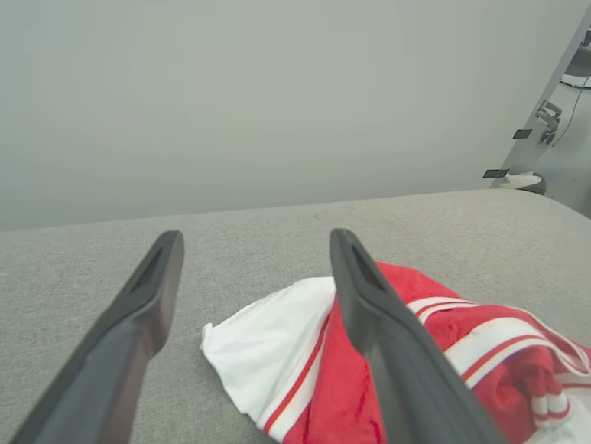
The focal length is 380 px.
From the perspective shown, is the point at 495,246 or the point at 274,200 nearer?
the point at 495,246

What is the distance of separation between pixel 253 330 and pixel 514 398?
159 mm

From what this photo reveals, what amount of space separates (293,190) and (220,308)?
428mm

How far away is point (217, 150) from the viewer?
1.951ft

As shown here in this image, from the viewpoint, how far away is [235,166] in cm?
62.4

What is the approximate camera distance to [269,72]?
21.47 inches

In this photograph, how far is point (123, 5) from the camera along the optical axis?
0.427 metres

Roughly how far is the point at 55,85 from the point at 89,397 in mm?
531

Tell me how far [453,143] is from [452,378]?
0.767 meters

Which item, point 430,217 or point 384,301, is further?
point 430,217

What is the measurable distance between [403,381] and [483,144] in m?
0.823

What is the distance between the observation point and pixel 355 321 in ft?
0.276

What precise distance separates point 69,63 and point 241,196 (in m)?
0.337

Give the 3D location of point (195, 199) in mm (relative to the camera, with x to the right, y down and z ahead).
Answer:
(-176, -40, 638)

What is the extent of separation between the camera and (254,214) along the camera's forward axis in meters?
0.434

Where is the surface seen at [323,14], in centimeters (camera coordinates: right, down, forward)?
(3.7, -28.9, 52.1)

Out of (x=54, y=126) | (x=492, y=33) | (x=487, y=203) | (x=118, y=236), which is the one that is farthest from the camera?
(x=492, y=33)

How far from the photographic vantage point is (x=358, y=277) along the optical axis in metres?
0.087

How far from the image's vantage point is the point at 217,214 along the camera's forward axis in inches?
16.65

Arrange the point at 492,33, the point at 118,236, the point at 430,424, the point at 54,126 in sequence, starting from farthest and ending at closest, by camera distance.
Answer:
the point at 492,33 → the point at 54,126 → the point at 118,236 → the point at 430,424

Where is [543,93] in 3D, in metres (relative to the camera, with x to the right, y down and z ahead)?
(0.463, -0.243, 0.756)

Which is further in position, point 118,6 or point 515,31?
point 515,31

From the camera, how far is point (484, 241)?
1.521 feet
